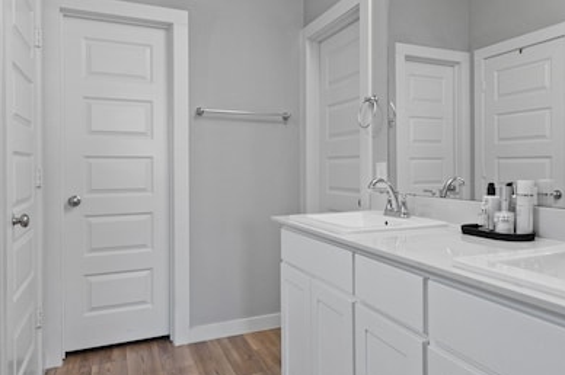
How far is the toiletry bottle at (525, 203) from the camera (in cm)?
140.6
